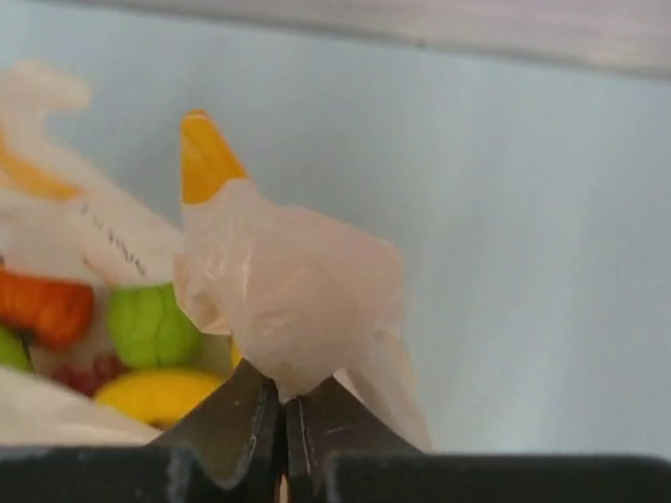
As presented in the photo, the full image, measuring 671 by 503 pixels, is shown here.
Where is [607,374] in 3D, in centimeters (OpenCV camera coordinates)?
(17.1, 7.7, 40.9)

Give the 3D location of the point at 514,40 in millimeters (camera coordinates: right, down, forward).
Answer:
(128, -152, 465)

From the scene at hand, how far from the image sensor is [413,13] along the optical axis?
0.469 meters

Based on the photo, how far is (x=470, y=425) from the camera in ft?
1.355

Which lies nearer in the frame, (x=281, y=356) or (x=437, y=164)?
(x=281, y=356)

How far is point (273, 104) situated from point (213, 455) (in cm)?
42.8

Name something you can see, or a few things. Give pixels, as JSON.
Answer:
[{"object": "yellow lemon", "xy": [159, 396]}, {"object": "green apple", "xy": [154, 324]}]

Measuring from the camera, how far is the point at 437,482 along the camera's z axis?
0.114ft

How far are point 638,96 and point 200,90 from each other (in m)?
0.315

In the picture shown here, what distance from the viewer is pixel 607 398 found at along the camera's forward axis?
0.406m

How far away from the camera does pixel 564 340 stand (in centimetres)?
41.7

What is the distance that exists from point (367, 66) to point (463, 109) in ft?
0.258

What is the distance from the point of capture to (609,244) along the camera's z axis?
0.426 meters

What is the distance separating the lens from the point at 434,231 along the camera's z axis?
1.454 ft

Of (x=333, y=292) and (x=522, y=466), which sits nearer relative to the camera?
(x=522, y=466)

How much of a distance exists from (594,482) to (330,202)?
42.5cm

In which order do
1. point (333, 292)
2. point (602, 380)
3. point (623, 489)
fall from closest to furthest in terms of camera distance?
point (623, 489)
point (333, 292)
point (602, 380)

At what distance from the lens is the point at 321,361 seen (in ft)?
0.347
